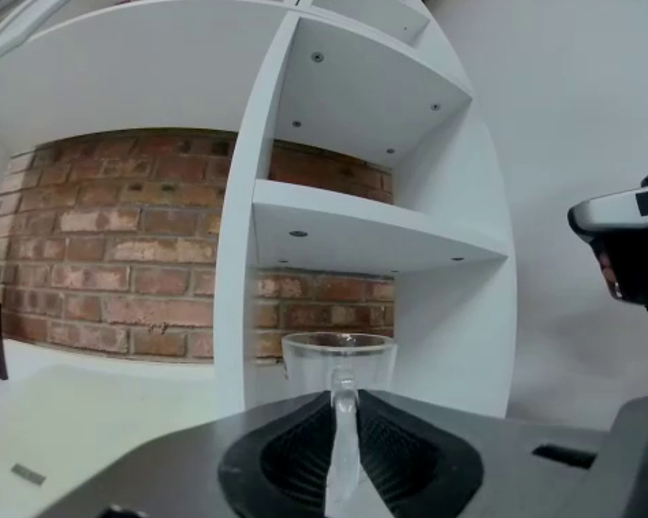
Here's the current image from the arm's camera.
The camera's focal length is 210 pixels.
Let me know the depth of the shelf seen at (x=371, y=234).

Maybe 16.2 centimetres.

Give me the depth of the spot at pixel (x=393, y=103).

Approximately 28.0 centimetres.

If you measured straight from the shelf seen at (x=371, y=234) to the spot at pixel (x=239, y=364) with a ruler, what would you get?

It's about 12.9 centimetres.

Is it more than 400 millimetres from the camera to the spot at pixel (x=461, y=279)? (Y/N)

N

